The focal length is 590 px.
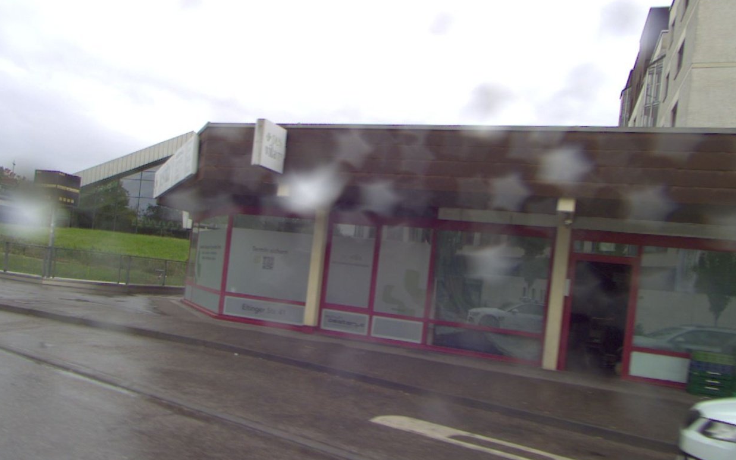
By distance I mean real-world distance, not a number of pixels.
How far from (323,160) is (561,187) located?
13.7 ft

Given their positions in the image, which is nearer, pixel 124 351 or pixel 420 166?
pixel 124 351

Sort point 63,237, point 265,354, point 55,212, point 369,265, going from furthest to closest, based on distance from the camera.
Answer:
point 63,237 → point 55,212 → point 369,265 → point 265,354

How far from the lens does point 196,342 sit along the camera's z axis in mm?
9741

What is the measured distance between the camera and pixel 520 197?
1034 centimetres

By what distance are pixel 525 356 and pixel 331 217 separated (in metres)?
5.03

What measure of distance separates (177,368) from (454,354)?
20.2ft

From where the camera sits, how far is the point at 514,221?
12.1 metres

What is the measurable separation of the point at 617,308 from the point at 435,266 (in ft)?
17.1

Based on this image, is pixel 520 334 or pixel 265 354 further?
pixel 520 334

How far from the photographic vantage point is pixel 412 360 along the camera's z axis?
10.3 metres

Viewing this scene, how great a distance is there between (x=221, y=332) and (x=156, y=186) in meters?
8.51

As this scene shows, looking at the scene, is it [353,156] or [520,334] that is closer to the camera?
[353,156]

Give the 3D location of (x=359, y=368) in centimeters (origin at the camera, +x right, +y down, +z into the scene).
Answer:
(-15, 204, 888)

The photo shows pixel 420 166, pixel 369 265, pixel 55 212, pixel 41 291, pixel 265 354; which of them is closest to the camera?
pixel 265 354

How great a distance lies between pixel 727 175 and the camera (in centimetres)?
903

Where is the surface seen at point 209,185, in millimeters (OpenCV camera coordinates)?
(-3521, -940, 12891)

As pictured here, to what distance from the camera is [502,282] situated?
472 inches

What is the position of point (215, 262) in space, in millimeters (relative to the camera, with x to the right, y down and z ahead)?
(-3966, 807, 15032)

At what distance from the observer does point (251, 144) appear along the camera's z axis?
11.6m

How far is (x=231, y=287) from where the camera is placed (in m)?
14.0

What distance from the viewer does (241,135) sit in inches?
459

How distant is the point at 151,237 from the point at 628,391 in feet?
204
